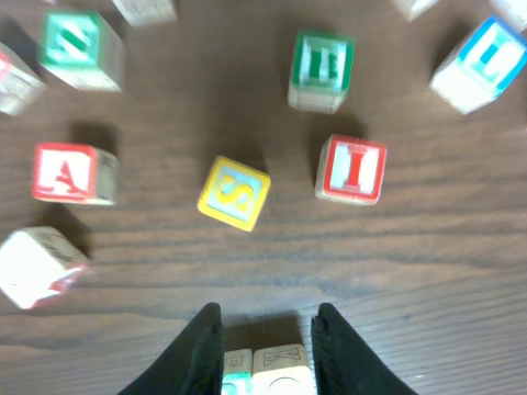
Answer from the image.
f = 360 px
In a horizontally flipped copy of this photo, is the green-lettered block at pixel (324, 51) to the left or right of the wooden cube at pixel (76, 177)?
=> Left.
Is it untrue that the green-lettered block at pixel (324, 51) is not left of the wooden cube at pixel (76, 177)?
=> No.
